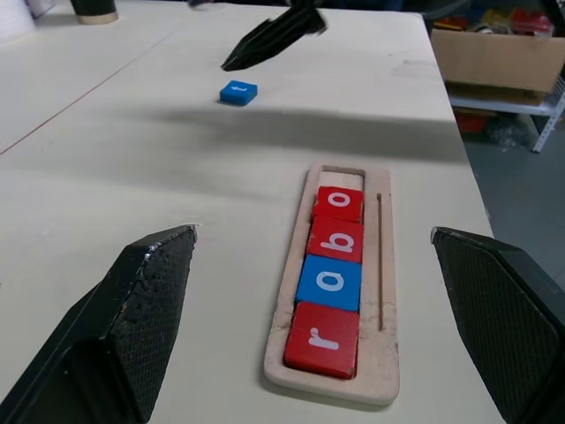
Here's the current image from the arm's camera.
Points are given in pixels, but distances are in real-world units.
(1) distance pixel x=312, y=337 and pixel x=275, y=339
Solution: 2.0 cm
(2) distance pixel x=353, y=353 and pixel x=140, y=368
Solution: 12.4 cm
(3) distance pixel x=330, y=283 and pixel x=526, y=293
Solution: 13.5 cm
(4) How far is pixel x=309, y=250 from where the picture was taken?
Solution: 21.5 cm
